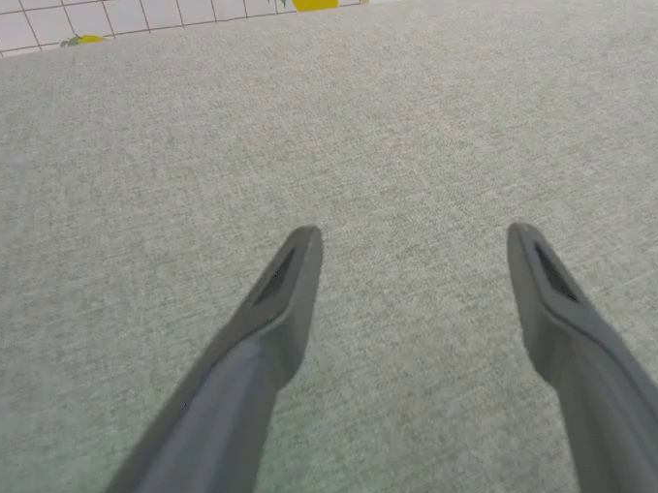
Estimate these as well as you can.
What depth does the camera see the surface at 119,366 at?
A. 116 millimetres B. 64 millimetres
A. 116 millimetres

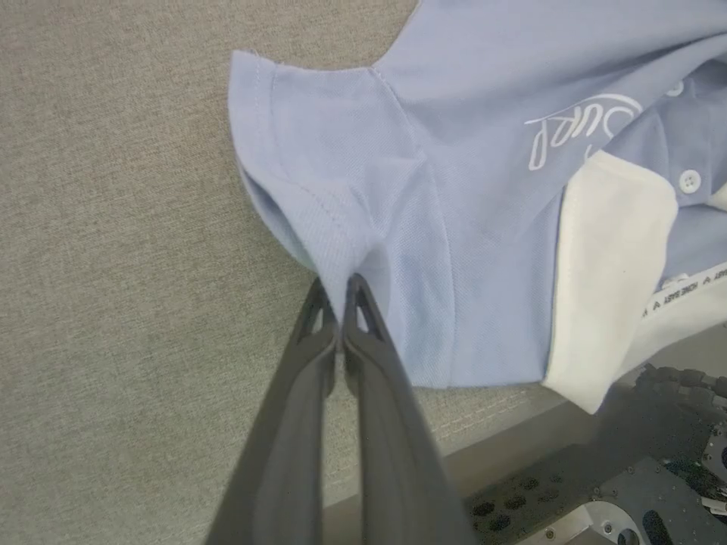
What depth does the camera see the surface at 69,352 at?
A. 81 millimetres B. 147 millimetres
B. 147 millimetres

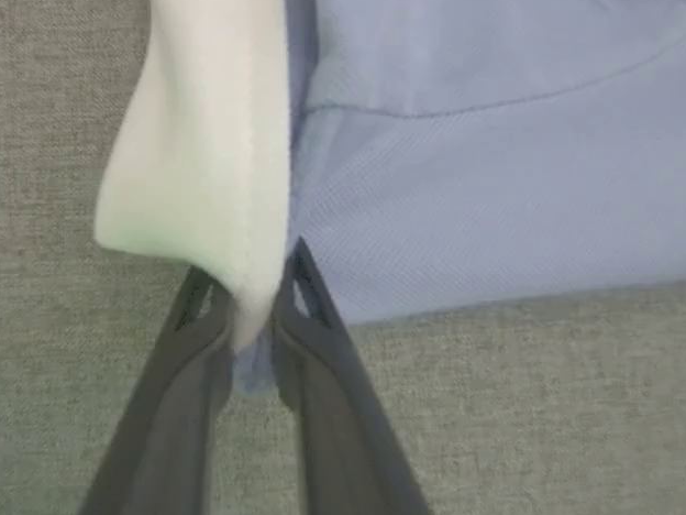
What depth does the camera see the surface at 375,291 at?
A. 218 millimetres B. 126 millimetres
B. 126 millimetres

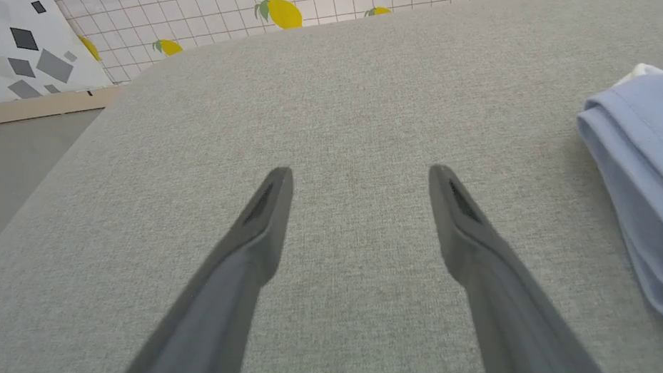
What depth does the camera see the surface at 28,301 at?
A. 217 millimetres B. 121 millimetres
A. 217 millimetres

